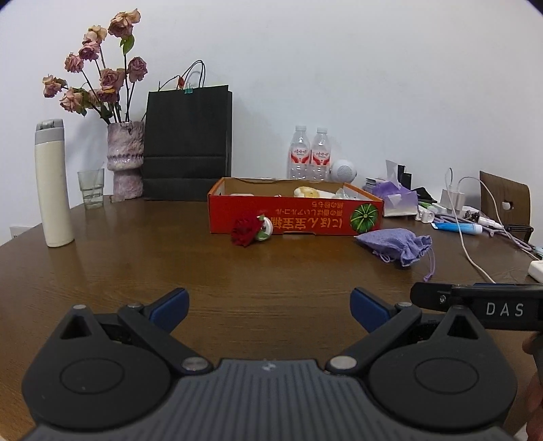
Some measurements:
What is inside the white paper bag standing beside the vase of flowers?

The bag beside the vase is black rather than white, and its contents cannot be seen.

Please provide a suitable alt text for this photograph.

A robotic gripper faces a brown table holding an open red box, a vase of flowers, a black bag and two clear bottles.

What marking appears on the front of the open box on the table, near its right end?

A round green emblem

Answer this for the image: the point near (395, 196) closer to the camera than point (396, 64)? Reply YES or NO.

YES

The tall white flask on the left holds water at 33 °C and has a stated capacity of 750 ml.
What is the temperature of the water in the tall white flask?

The water in the tall white flask is at 33 °C.

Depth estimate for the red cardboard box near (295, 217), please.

44.3 centimeters

